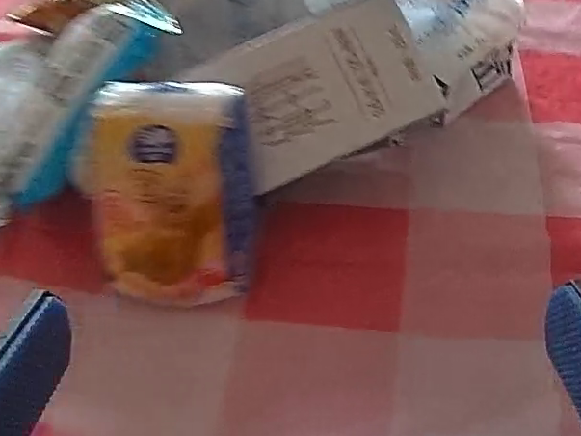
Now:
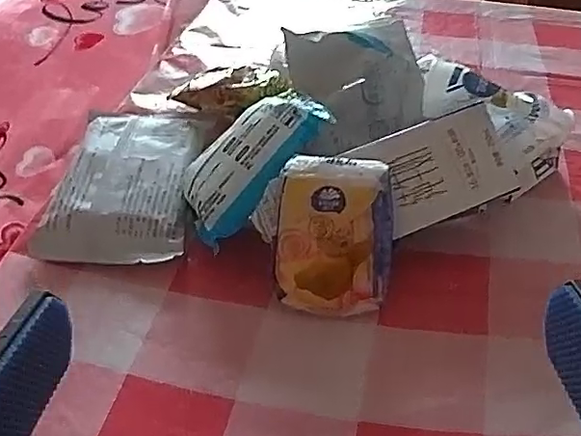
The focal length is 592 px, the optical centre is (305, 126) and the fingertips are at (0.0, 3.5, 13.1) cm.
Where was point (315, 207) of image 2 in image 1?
[136, 157]
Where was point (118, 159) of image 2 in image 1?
out of view
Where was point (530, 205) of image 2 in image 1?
[472, 130]
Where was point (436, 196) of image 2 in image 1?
[321, 127]
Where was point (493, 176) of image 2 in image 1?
[406, 93]
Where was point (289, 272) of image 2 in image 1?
[111, 249]
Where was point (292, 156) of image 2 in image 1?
[109, 86]
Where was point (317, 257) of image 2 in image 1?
[145, 227]
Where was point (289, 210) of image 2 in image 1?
[102, 164]
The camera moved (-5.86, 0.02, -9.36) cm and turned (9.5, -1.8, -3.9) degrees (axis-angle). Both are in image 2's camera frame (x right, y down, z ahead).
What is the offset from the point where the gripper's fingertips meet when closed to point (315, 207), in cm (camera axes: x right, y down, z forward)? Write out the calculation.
Same point in image 1: (136, 157)
Lens distortion: small
Without the rotation = (136, 157) rotated by (-9.5, 1.8, 3.9) degrees = (148, 245)
Parallax in x = 148 - 315 = -167 px
Pixels from centre = 148 - 305 = -157 px
Depth = (focal length · move right - pixels from centre · move ahead) / parallax = (592 · (-5.86) - (-157) · (-9.36)) / (-167) = (-3469.12 - 1469.52) / (-167) = -4938.64 / (-167) = 29.6 cm
Right of the camera = (x - centre x) · depth / focal length = (315 - 305) · 29.6 / 592 = 0.5 cm
Down from the camera = (y - centre y) · depth / focal length = (207 - 126) · 29.6 / 592 = 4.0 cm
From the fingertips = (right, down, depth) - fingertips = (0.5, 4.0, 29.6) - (0.0, 3.5, 13.1) = (0.5, 0.5, 16.5) cm
If I closed now, would that point be between the fingertips? no
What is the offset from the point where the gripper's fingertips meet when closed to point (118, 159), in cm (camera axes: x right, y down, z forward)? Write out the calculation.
Same point in image 1: out of view, so can't triangulate
Estimated depth ≈ 36.7 cm
Right of the camera ≈ -12.0 cm
Down from the camera ≈ 2.1 cm
From the fingertips = (right, down, depth) - fingertips = (-12.0, 2.1, 36.7) - (0.0, 3.5, 13.1) = (-12.0, -1.4, 23.6) cm
If I closed now, would that point be between the fingertips? no
